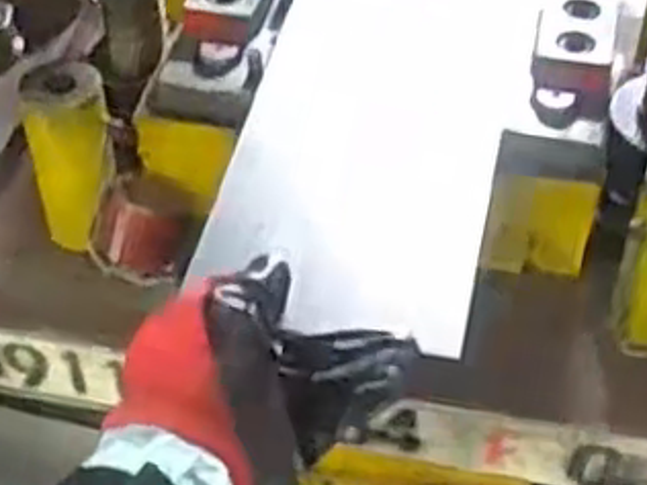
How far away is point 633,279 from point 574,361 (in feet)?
0.163

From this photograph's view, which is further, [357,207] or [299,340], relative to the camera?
[357,207]

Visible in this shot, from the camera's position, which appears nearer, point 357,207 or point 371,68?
point 357,207

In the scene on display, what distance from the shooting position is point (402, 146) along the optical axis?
58.6cm

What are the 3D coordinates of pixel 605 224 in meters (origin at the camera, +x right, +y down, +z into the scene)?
(0.148, -0.010, 0.638)

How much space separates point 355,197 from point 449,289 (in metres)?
0.071

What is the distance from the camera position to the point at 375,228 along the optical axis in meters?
0.547

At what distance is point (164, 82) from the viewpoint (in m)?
0.626

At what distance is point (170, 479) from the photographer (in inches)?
15.41

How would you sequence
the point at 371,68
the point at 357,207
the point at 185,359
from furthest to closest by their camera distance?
the point at 371,68, the point at 357,207, the point at 185,359

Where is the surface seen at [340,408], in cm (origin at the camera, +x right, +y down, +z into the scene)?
(0.7, 6.5, 47.3)

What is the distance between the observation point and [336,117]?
59.7 cm

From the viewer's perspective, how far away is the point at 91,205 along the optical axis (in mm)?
618

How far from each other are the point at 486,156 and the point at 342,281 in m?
0.106

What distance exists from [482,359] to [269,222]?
12.9cm

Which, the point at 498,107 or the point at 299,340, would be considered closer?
the point at 299,340

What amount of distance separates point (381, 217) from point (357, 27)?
0.459ft

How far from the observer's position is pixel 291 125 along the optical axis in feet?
1.943

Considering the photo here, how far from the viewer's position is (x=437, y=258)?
0.532 metres

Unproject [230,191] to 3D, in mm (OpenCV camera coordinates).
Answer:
(-42, -23, 561)

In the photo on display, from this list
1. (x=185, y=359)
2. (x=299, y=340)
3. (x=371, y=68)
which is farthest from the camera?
(x=371, y=68)

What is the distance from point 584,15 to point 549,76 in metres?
0.040

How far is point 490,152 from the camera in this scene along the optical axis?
0.580 m
